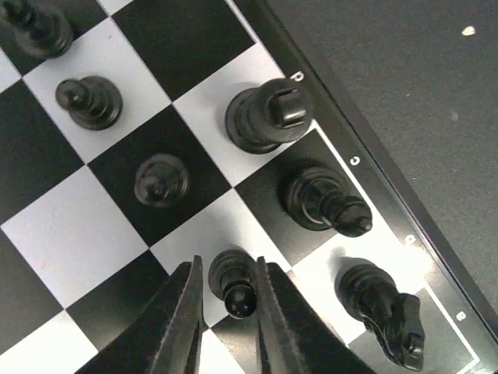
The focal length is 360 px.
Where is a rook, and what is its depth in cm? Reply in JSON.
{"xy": [265, 116], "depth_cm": 7.1}
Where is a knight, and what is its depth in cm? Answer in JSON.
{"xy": [382, 310], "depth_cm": 9.6}
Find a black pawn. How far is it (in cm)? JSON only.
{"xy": [234, 285], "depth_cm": 9.5}
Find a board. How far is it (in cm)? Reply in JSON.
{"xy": [44, 237], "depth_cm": 10.7}
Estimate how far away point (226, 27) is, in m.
0.108
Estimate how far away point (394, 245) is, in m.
0.114
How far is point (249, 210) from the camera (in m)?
0.110
